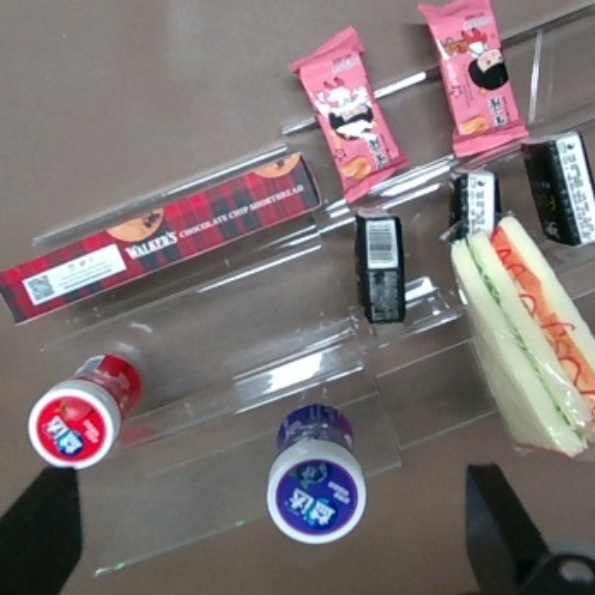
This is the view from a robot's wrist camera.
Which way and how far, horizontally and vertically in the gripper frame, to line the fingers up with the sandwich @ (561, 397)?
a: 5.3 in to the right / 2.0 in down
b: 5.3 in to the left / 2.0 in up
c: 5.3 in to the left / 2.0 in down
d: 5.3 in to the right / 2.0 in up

a: 5.3 in to the right / 2.0 in down

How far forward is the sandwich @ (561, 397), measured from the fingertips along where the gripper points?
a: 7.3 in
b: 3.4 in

a: 7.3 in

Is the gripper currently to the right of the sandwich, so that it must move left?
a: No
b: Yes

a: No

